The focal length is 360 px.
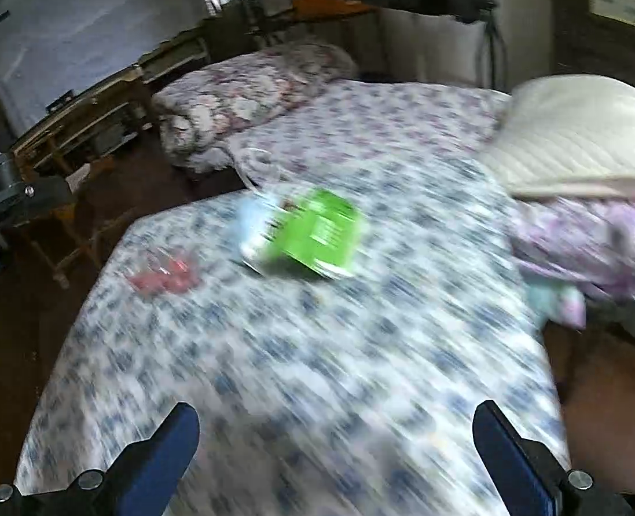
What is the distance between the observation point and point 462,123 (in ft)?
3.037

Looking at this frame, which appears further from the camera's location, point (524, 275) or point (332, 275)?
point (524, 275)

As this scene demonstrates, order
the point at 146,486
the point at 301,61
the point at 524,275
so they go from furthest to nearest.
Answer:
the point at 301,61, the point at 524,275, the point at 146,486

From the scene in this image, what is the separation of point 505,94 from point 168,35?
10.068 feet

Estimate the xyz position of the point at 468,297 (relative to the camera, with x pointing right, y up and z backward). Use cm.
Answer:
(11.5, -2.8, -25.4)

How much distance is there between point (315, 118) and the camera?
1227mm

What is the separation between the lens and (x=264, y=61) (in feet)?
4.430

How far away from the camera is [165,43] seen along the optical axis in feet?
8.763

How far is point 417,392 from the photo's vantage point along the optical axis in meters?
0.209

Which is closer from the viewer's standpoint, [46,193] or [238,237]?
[46,193]

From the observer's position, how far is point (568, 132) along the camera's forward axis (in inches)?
16.94

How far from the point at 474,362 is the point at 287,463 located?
5.52 inches

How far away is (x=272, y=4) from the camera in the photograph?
1720 mm

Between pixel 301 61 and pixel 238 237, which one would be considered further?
pixel 301 61

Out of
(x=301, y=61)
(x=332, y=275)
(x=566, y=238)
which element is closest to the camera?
(x=332, y=275)

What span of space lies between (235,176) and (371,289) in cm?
161.6

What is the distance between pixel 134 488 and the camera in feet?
0.210

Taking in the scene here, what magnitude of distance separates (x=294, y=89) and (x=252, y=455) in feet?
4.512

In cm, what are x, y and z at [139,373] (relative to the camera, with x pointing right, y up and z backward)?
(-16.4, -10.0, -28.3)

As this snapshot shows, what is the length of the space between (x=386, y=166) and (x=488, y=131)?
0.609 meters

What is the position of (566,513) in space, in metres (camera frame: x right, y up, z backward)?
(0.057, -0.056, -0.050)

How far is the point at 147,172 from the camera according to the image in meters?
2.241

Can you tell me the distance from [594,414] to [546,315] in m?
0.345
